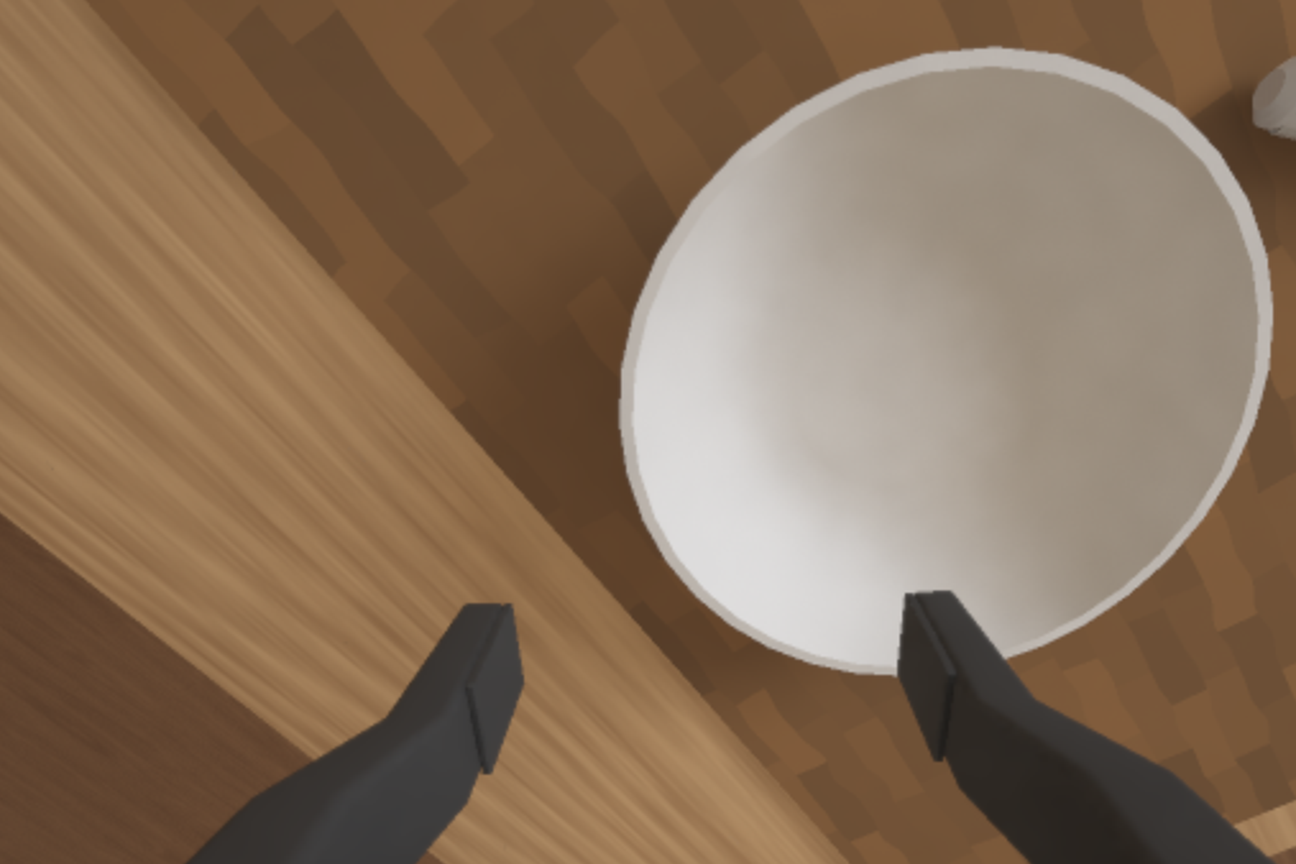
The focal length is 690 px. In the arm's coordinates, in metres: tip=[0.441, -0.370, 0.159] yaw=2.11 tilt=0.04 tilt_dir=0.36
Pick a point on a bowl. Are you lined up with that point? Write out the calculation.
Bowl: at (947, 356)
Where the gripper would land: (707, 500)
Gap right in the picture ≈ 0.064 m
Gap up in the picture ≈ 0.034 m
Picture right, in the arm's axes = (cos(yaw), sin(yaw)) = (cos(2.11), sin(2.11)) = (-0.513, 0.858)
Picture up, in the arm's axes = (-sin(yaw), cos(yaw)) = (-0.858, -0.513)
Move = gap right * picture right + gap up * picture up = 0.064 * (-0.513, 0.858) + 0.034 * (-0.858, -0.513) = (-0.062, 0.037) m
New position = tip + move = (0.441, -0.370) + (-0.062, 0.037) = (0.379, -0.333) m
Length of the move = sqrt((-0.062)^2 + 0.037^2) = 0.072 m
Lined up (within 0.02 m)? 0.072 >= 0.02, so no
